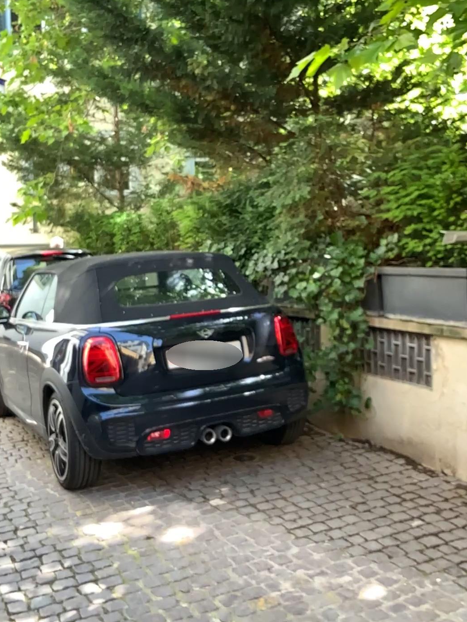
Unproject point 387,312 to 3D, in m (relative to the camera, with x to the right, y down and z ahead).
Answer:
(1.02, 0.01, 4.80)

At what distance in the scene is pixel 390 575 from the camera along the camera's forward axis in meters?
3.15

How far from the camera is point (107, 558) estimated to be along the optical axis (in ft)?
11.3

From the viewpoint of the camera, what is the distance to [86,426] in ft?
14.0

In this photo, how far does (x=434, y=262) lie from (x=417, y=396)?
860 millimetres

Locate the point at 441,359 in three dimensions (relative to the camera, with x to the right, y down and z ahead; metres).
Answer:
(1.26, 0.29, 4.41)

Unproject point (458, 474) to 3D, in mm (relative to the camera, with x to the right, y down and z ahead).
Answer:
(1333, 969, 4360)

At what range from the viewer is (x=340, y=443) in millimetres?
5047

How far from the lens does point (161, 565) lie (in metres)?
3.35

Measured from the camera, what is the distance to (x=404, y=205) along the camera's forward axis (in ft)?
15.2

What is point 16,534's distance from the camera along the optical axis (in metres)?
3.81

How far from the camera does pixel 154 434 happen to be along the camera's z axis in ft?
14.2

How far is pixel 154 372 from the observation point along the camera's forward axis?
4.27 meters

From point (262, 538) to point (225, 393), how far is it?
1.19 m
